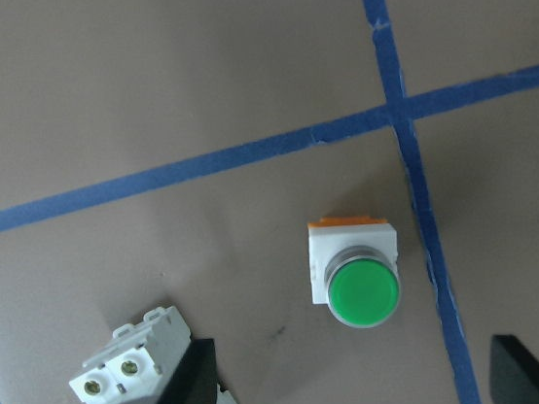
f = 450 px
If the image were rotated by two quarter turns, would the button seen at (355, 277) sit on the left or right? left
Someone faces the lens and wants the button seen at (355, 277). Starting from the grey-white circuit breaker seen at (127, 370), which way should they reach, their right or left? left
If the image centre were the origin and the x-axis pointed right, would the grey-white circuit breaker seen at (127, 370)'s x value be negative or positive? negative
